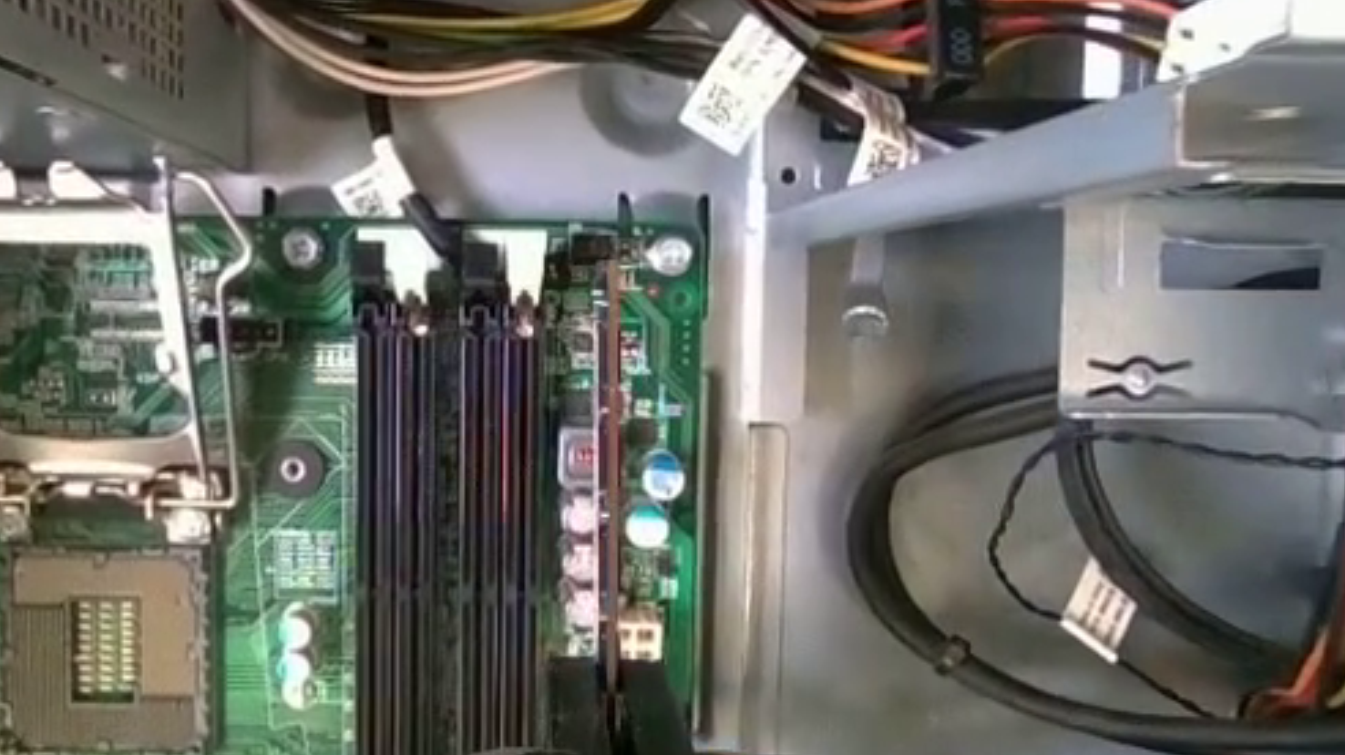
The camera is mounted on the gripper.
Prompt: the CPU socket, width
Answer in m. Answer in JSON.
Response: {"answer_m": 0.040}

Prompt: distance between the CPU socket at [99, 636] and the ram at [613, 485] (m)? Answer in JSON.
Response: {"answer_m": 0.107}

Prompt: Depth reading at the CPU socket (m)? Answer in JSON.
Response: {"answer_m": 0.215}

